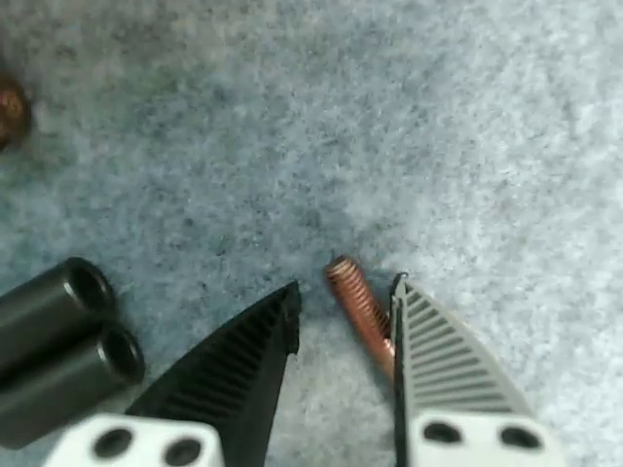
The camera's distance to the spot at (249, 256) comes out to 11.8 cm.
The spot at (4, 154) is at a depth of 10.7 cm.
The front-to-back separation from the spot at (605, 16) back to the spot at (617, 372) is 2.4 cm.
